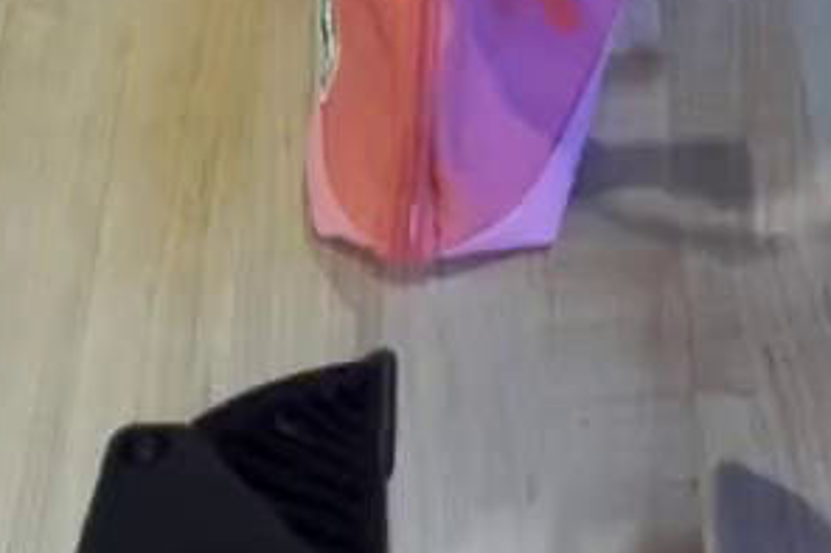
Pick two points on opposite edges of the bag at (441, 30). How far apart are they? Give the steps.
Physical size ≈ 8.6 cm
Edges: (319, 23), (607, 41)
Size in the image = sqrt((607 - 319)^2 + (41 - 23)^2) = 289 px
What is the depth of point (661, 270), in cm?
31.5
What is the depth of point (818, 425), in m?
0.29
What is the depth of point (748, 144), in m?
0.33
